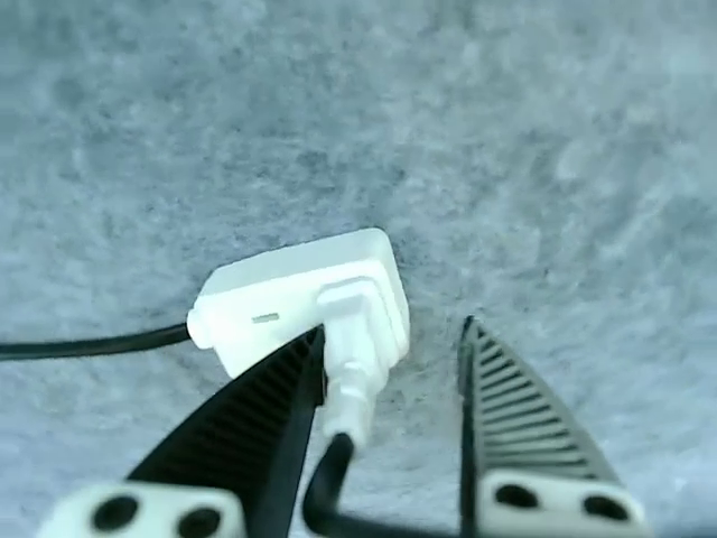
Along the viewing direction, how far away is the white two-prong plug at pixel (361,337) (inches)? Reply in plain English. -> The estimated depth of the white two-prong plug at pixel (361,337) from the camera is 4.3 inches.
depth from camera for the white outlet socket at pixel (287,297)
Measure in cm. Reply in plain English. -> In this image, the depth of the white outlet socket at pixel (287,297) is roughly 11.8 centimetres.
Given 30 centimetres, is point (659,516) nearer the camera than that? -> yes
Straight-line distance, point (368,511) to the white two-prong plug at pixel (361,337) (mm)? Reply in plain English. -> Going straight from point (368,511) to the white two-prong plug at pixel (361,337) covers 140 millimetres.
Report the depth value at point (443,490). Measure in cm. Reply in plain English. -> Measured from the camera, point (443,490) is 19.9 centimetres away.
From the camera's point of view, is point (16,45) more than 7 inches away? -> no
